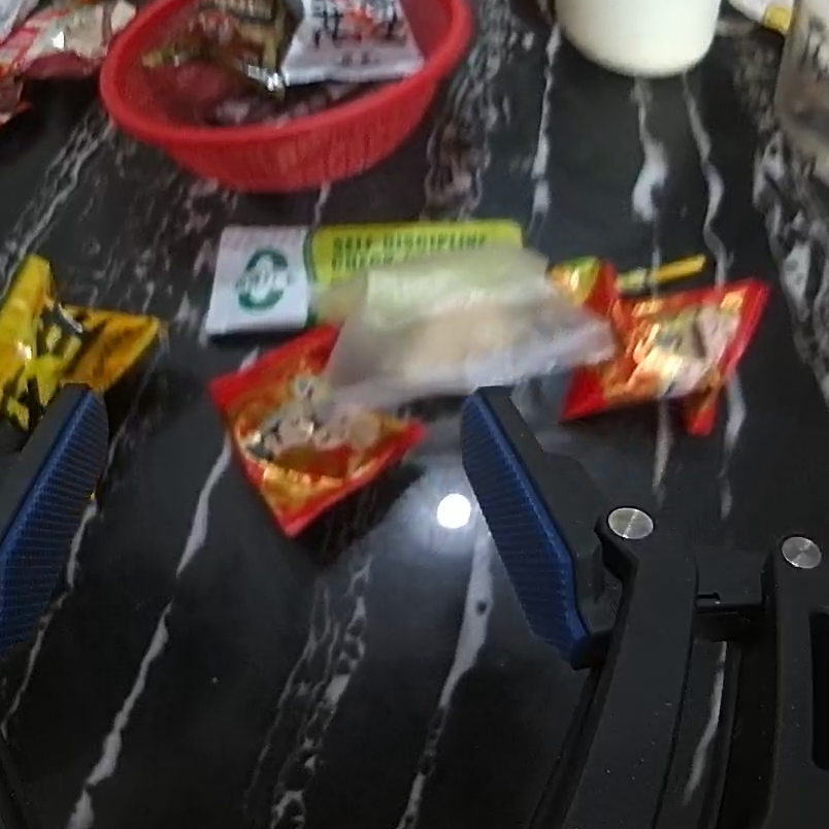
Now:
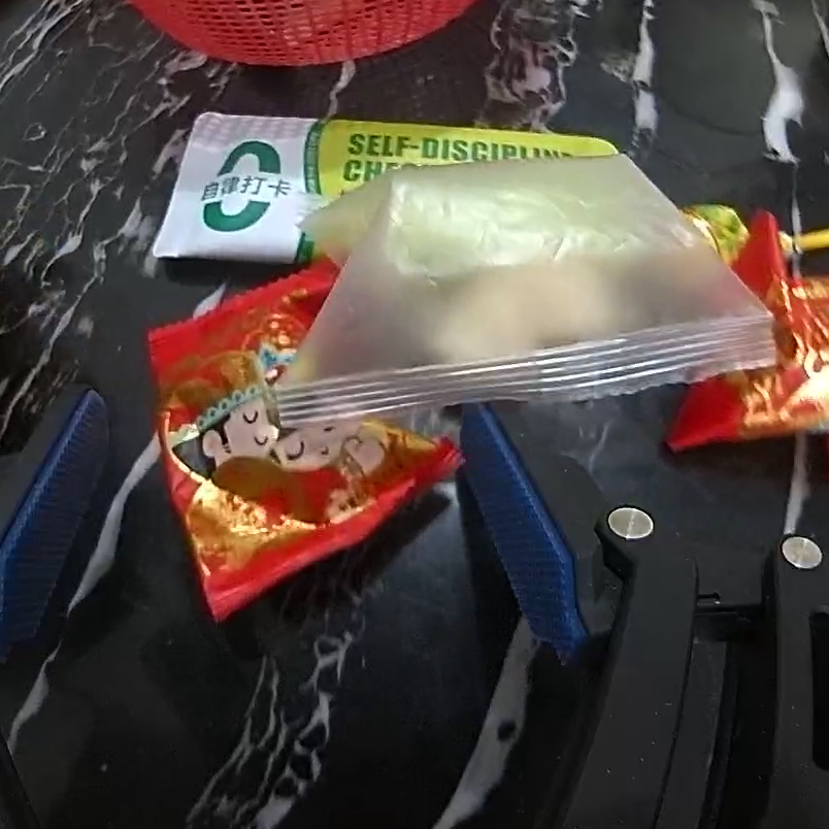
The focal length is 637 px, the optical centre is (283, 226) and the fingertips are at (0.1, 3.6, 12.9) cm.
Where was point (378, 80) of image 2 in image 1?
[347, 194]
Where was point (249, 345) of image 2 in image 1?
[287, 379]
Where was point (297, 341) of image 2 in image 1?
[318, 373]
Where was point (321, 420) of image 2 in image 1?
[338, 416]
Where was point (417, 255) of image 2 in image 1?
[385, 315]
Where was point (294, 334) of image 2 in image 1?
[316, 369]
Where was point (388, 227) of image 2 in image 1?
[367, 300]
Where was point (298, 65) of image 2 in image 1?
[290, 187]
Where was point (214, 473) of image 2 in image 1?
[274, 459]
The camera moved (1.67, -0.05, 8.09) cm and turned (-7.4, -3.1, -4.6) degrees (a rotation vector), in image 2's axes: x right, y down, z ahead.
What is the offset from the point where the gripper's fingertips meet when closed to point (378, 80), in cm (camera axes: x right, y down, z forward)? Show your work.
Same point in image 1: (347, 194)
Lens distortion: too large to triangulate
Depth ≈ 20.2 cm
Right of the camera = (x - centre x) · depth / focal length = (378 - 283) · 20.2 / 637 = 3.0 cm
Down from the camera = (y - centre y) · depth / focal length = (80 - 226) · 20.2 / 637 = -4.6 cm
Offset = (right, down, depth) - fingertips = (3.0, -4.6, 20.2) - (0.1, 3.6, 12.9) = (2.9, -8.2, 7.3) cm
If I closed now, would that point be between the fingertips? no
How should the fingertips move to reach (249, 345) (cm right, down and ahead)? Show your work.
Same point in image 1: (287, 379)
Lens distortion: small
Without the rotation = (287, 379) rotated by (7.4, 3.1, 4.6) degrees = (312, 296)
Disparity in x = 312 - 249 = 63 px
Pixels from centre = 312 - 283 = 29 px
Depth = (focal length · move right - pixels from centre · move ahead) / disparity = (637 · 1.67 - 29 · 8.09) / 63 = (1063.79 - 234.61) / 63 = 829.18 / 63 = 13.2 cm
Right of the camera = (x - centre x) · depth / focal length = (249 - 283) · 13.2 / 637 = -0.7 cm
Down from the camera = (y - centre y) · depth / focal length = (345 - 226) · 13.2 / 637 = 2.5 cm
Offset = (right, down, depth) - fingertips = (-0.7, 2.5, 13.2) - (0.1, 3.6, 12.9) = (-0.8, -1.1, 0.3) cm
If I closed now, would that point be between the fingertips? maybe
